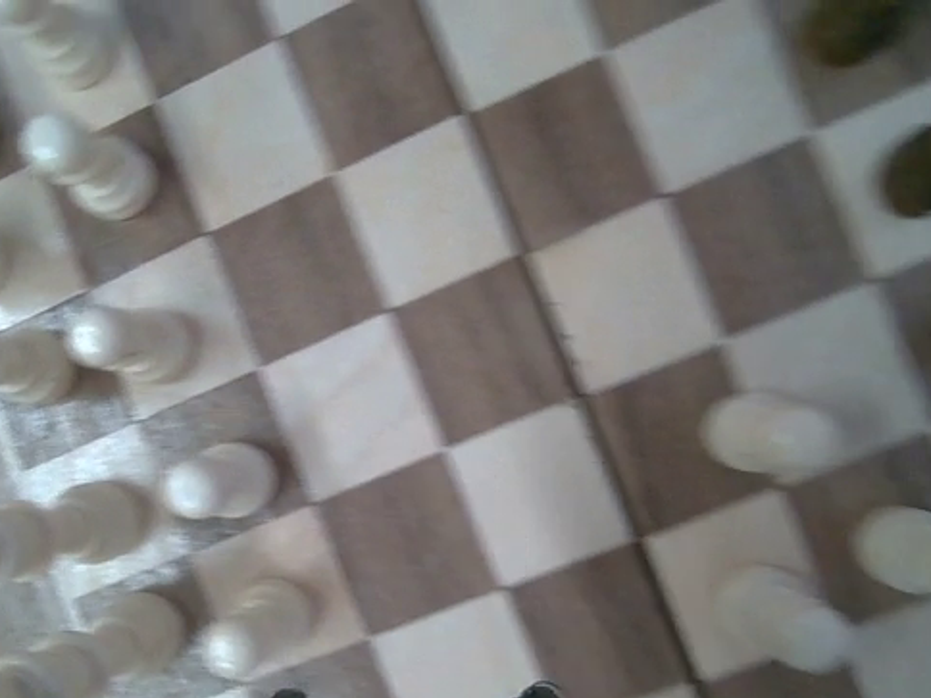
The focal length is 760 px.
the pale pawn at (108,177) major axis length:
28 millimeters
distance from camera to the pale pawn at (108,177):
149 millimeters
